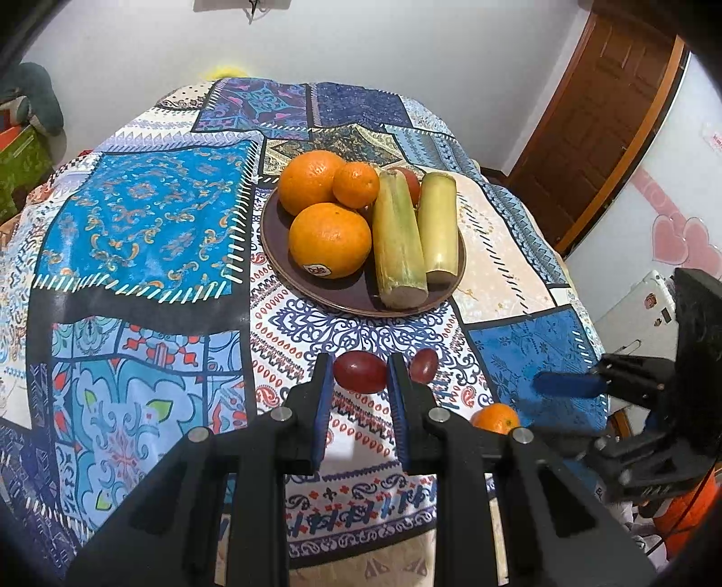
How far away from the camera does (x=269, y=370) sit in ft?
0.53

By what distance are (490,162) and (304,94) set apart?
190.7 cm

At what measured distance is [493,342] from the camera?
22.1 cm

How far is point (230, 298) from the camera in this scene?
0.603ft

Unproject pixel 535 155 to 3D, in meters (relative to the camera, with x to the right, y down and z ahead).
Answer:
(1.315, -1.022, 1.613)

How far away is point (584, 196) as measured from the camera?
1.31 metres

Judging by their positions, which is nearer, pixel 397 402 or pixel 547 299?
pixel 397 402

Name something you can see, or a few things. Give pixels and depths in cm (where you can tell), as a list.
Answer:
- red grape [361,370]: 12.3 cm
- wooden door [605,116]

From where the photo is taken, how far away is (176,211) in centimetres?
21.4

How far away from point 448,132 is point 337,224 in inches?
19.52

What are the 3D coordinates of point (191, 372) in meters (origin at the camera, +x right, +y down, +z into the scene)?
(-0.109, 0.052, 0.148)

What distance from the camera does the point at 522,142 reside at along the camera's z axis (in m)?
1.69

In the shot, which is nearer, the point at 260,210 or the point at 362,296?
the point at 362,296

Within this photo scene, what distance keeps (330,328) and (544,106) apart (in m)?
2.30

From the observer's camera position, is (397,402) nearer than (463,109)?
Yes

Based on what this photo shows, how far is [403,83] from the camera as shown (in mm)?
1157

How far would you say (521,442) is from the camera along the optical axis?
6.1 cm

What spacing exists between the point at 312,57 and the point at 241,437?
139.3 cm
